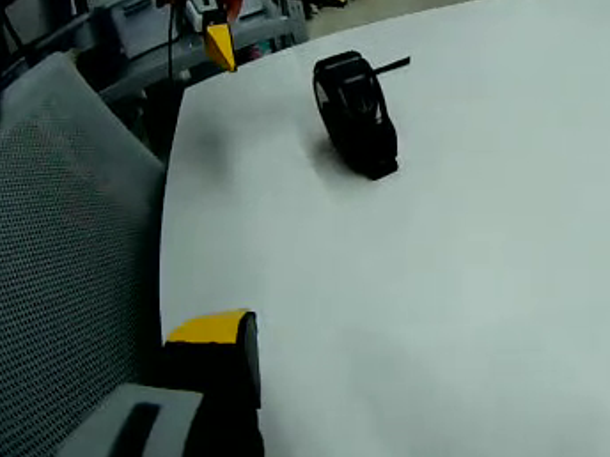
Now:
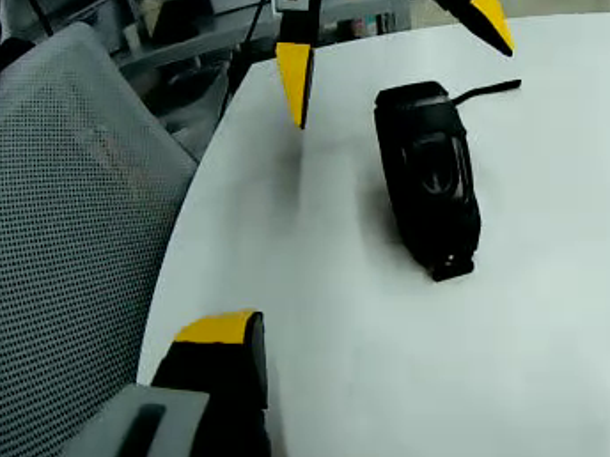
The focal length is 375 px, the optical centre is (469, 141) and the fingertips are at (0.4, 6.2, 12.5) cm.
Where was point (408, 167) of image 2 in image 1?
[345, 100]
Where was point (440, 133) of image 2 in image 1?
[361, 74]
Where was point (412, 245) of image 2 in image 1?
[352, 163]
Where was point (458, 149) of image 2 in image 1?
[377, 88]
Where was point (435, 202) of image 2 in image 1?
[367, 124]
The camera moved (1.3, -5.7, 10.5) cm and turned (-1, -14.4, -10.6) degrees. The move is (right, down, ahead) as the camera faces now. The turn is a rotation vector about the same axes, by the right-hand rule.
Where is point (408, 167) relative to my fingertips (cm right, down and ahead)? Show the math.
Match in image 1: (345, 100)
Lens distortion: small
Corrected for the turn = (345, 100) rotated by (1, 14.4, 10.6) degrees = (452, 83)
Shift in y = 83 - 167 = -84 px
Pixels from centre = 83 - 141 = -58 px
Depth = (focal length * move down - pixels from centre * move ahead) / shift = (375 * (-5.7) - (-58) * 10.5) / (-84) = (-2137.5 - (-609)) / (-84) = -1528.5 / (-84) = 18.2 cm
Right of the camera = (x - centre x) * depth / focal length = (408 - 469) * 18.2 / 375 = -3.0 cm
Down from the camera = (y - centre y) * depth / focal length = (167 - 141) * 18.2 / 375 = 1.3 cm
Offset = (right, down, depth) - fingertips = (-3.0, 1.3, 18.2) - (0.4, 6.2, 12.5) = (-3.4, -4.9, 5.7) cm
Would closing now pinch that exact spot? no
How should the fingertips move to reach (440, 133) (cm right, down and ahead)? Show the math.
Match in image 1: (361, 74)
Lens distortion: small
Corrected for the turn = (361, 74) rotated by (1, 14.4, 10.6) degrees = (472, 60)
Shift in y = 60 - 133 = -73 px
Pixels from centre = 60 - 141 = -81 px
Depth = (focal length * move down - pixels from centre * move ahead) / shift = (375 * (-5.7) - (-81) * 10.5) / (-73) = (-2137.5 - (-850.5)) / (-73) = -1287 / (-73) = 17.6 cm
Right of the camera = (x - centre x) * depth / focal length = (440 - 469) * 17.6 / 375 = -1.4 cm
Down from the camera = (y - centre y) * depth / focal length = (133 - 141) * 17.6 / 375 = -0.4 cm
Offset = (right, down, depth) - fingertips = (-1.4, -0.4, 17.6) - (0.4, 6.2, 12.5) = (-1.8, -6.6, 5.1) cm
Would closing now pinch that exact spot? no
